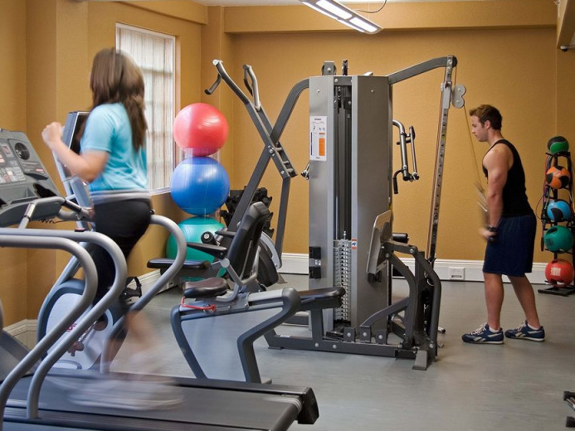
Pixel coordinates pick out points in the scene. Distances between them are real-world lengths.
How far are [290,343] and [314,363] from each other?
0.37 m

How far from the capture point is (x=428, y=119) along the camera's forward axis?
26.2 feet

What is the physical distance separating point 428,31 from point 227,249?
13.3 feet

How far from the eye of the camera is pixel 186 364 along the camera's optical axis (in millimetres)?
4915

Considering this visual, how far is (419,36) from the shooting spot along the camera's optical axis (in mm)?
7935

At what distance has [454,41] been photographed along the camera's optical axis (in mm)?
7896

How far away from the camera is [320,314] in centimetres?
512

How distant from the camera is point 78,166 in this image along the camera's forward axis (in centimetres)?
300

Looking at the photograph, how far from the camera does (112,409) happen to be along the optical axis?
11.0ft

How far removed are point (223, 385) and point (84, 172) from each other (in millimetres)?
1235

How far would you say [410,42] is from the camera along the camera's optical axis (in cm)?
796

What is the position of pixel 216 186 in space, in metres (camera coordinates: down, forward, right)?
(-0.25, 6.86, -0.61)

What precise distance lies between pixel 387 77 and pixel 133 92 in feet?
8.02

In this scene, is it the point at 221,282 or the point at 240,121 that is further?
the point at 240,121

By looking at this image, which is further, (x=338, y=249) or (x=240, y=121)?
(x=240, y=121)

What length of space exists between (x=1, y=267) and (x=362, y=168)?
243 cm

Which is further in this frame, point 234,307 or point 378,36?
point 378,36

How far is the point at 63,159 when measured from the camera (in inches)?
117

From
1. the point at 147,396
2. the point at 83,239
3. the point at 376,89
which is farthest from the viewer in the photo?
the point at 376,89

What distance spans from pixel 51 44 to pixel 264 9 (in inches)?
125

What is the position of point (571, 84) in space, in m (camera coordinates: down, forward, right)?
(-1.25, 7.59, 2.70)

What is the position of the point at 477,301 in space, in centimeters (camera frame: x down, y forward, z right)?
(74, 690, 164)

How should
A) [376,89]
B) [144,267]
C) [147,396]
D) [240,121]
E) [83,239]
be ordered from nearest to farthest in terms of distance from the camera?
[83,239] → [147,396] → [376,89] → [144,267] → [240,121]
